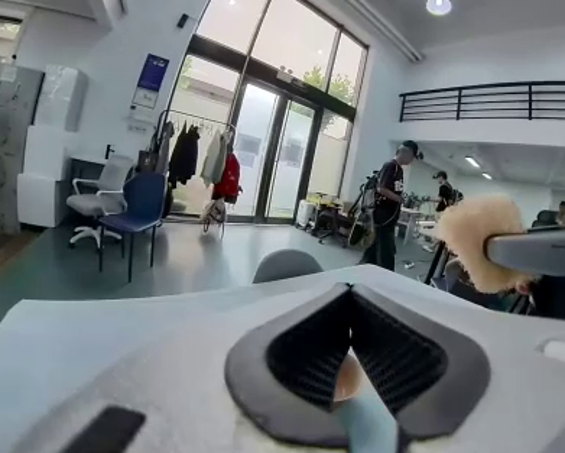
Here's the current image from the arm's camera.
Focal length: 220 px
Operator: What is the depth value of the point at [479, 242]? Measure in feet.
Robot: Roughly 0.4 ft.
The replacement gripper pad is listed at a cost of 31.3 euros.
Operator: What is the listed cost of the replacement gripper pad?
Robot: 31.3 euros
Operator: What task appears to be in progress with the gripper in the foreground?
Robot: The gripper appears to be positioned over a pale surface, grasping or handling a small object between its dark jaws.
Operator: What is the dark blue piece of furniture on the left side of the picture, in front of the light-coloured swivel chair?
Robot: It is a blue chair.
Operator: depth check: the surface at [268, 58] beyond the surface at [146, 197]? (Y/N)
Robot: Y.
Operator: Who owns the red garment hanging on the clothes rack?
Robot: The photo does not show who owns the red garment, so this cannot be determined.
